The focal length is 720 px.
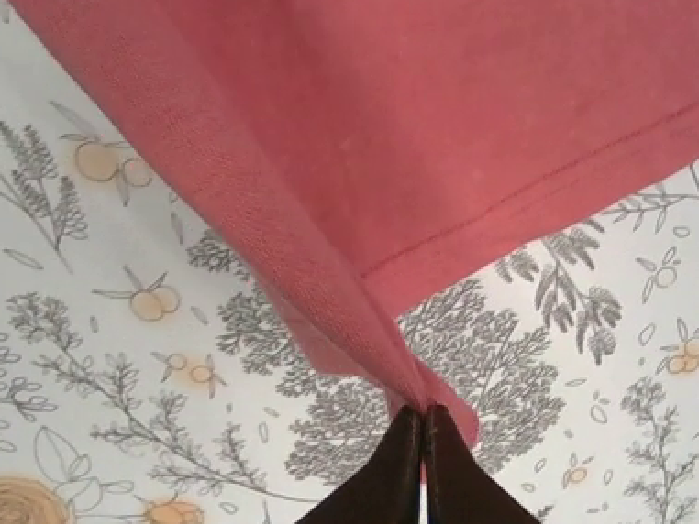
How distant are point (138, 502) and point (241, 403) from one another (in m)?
0.06

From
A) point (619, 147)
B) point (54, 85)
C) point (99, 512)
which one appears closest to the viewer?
point (54, 85)

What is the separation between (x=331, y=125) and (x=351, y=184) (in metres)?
0.02

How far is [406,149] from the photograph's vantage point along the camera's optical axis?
0.22 m

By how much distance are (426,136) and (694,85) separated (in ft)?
0.28

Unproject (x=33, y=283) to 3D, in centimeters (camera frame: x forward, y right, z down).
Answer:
(22.6, -9.4, 0.7)

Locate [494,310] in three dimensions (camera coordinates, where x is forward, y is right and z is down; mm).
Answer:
(246, 50, 17)

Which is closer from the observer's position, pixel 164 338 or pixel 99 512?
pixel 164 338

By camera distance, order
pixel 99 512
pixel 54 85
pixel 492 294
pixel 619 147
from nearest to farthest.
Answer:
pixel 54 85
pixel 619 147
pixel 492 294
pixel 99 512

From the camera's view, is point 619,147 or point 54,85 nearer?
point 54,85

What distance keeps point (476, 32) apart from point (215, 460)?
0.17m

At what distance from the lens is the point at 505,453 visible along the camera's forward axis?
27.7 cm

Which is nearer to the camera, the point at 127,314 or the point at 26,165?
the point at 26,165

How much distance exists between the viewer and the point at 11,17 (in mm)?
193

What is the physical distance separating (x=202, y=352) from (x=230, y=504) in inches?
2.79

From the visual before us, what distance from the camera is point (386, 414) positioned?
0.859 ft

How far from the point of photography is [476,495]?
3.48 inches

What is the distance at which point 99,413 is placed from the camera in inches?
9.86

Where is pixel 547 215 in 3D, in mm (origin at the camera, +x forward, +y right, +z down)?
(230, 64, -15)

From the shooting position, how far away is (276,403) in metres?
0.26

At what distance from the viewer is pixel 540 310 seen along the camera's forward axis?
247 millimetres

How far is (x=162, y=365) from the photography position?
0.24 meters

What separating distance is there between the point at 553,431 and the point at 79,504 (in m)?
0.18
